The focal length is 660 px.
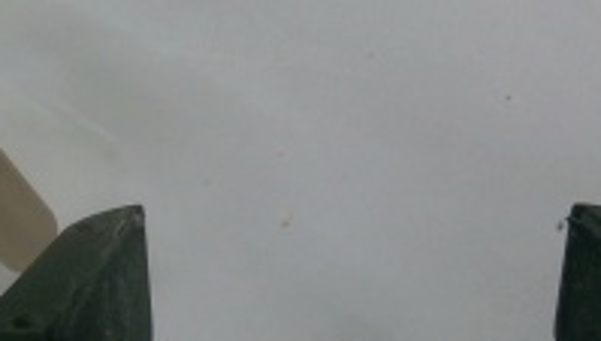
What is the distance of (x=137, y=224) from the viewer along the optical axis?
0.097 m

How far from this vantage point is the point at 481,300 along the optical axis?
16.2 centimetres

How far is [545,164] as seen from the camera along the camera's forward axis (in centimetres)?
18.8

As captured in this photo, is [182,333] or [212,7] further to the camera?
[212,7]

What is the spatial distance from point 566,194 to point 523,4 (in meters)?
0.086

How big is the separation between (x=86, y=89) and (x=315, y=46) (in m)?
0.084

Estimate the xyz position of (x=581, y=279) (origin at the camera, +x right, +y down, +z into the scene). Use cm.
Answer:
(4.0, 1.5, 9.2)

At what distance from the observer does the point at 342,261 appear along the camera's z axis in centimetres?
17.6

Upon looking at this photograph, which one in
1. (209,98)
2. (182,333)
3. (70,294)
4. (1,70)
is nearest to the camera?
(70,294)

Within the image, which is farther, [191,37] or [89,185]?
[191,37]

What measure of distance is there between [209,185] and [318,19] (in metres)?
0.083

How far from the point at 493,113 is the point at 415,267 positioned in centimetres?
6.2

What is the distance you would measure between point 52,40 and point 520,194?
0.613 feet

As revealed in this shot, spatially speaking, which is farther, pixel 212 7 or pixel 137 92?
pixel 212 7

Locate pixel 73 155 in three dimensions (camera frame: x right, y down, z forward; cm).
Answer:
(-7.5, -0.5, 21.8)

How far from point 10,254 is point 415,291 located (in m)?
0.099

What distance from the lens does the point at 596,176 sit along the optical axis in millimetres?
183

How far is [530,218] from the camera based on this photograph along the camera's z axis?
17.7 centimetres

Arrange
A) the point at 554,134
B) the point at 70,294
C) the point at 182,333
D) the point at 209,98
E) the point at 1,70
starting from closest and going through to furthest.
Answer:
the point at 70,294 → the point at 182,333 → the point at 554,134 → the point at 209,98 → the point at 1,70

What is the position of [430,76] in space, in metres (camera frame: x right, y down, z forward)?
(0.043, -0.030, 0.218)

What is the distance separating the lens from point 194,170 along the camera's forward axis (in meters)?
0.206

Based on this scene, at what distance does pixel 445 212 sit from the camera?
0.182m

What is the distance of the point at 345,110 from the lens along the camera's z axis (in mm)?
214
